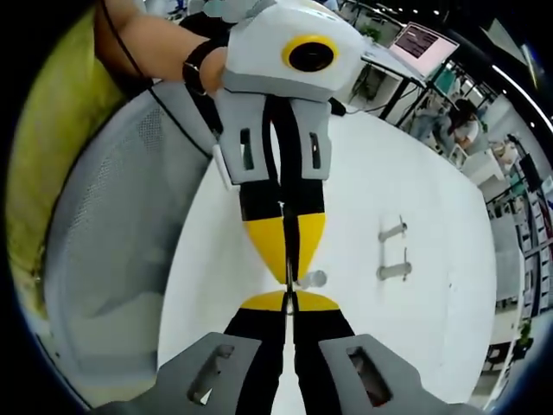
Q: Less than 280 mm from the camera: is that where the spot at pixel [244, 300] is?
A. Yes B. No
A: A.
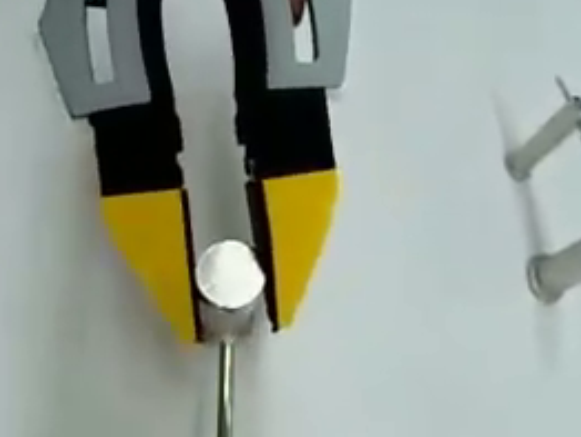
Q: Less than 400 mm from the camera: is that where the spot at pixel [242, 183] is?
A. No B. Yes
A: B.
